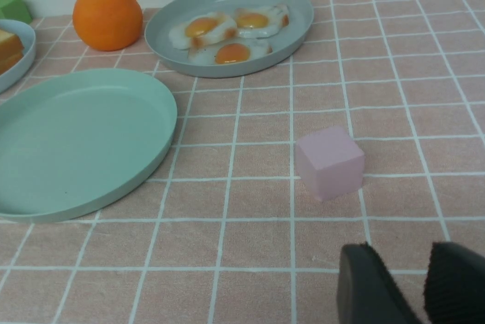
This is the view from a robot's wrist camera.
1. What's the minimum gripper opening that fits around the pink cube in cm? Leave out the unit.
4.9
